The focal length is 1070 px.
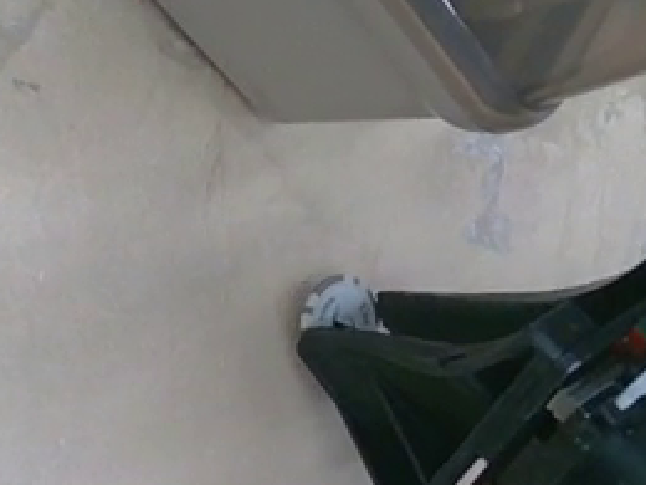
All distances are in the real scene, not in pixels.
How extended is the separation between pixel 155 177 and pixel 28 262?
0.059 m

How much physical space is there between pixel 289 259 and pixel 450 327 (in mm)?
67

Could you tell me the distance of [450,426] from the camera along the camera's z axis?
1.176 ft

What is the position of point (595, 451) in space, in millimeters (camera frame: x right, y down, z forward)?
(78, 61, 321)

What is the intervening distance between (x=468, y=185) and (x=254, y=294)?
0.128 metres

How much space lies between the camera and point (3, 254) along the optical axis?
1.123ft

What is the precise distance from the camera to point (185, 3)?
0.369 metres

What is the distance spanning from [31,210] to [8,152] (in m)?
0.020

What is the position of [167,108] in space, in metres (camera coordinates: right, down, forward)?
(-0.056, -0.047, 0.388)

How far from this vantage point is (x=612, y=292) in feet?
1.178

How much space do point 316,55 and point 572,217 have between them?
23.0cm

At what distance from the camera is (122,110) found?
375mm

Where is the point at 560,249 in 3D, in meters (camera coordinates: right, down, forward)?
(0.110, 0.005, 0.536)

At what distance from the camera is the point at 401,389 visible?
37.0 cm

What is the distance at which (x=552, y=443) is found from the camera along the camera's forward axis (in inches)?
12.59

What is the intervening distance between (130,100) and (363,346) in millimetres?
118

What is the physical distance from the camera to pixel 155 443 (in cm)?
37.8

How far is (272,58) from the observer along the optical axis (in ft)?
1.212
